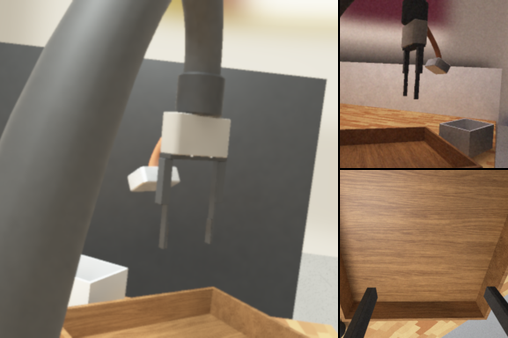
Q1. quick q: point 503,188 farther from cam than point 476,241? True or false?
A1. False

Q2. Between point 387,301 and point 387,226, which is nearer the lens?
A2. Point 387,226

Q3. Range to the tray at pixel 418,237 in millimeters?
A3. Approx. 237 mm

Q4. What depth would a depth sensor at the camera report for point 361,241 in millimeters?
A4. Approx. 231 mm

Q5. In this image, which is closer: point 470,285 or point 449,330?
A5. Point 470,285

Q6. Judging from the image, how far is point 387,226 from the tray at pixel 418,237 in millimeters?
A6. Approx. 58 mm

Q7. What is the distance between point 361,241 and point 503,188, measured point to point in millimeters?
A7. Approx. 251 mm

